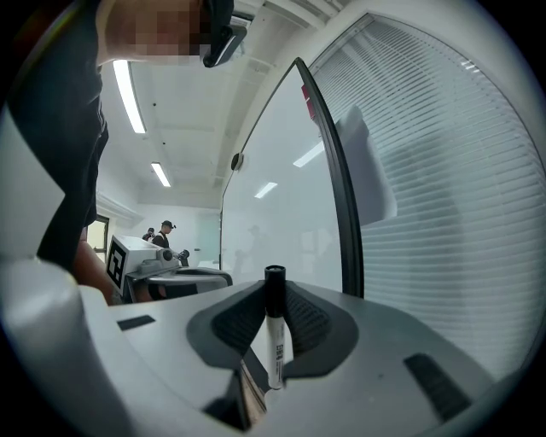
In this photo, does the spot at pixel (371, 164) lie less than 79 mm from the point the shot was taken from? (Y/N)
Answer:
N.
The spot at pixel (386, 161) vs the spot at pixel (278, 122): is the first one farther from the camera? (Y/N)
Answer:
N.
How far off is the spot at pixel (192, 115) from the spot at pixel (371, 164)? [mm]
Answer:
About 3116 mm.
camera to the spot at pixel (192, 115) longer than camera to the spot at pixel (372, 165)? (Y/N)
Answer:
Y.
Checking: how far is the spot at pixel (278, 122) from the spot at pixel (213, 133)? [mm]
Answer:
About 2975 mm.
